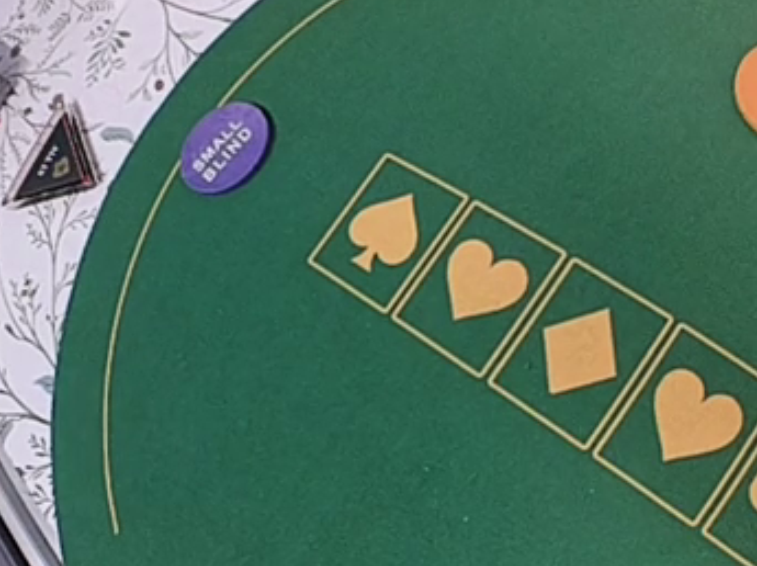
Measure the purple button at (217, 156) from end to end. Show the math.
True size ~ 4.7 cm
Endpoints: (189, 185), (262, 112)
Size in the image = sqrt((262 - 189)**2 + (185 - 112)**2) = 103 px
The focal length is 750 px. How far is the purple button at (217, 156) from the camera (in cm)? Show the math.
Depth = focal length * true size / size in the image = 750 * 4.7 / 103 = 34.2 cm
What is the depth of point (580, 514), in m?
0.24
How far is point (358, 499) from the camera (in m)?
0.27
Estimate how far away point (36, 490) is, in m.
0.33
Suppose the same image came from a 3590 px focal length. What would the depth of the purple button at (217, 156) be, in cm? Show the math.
Depth = focal length * true size / size in the image = 3590 * 4.7 / 103 = 163.8 cm
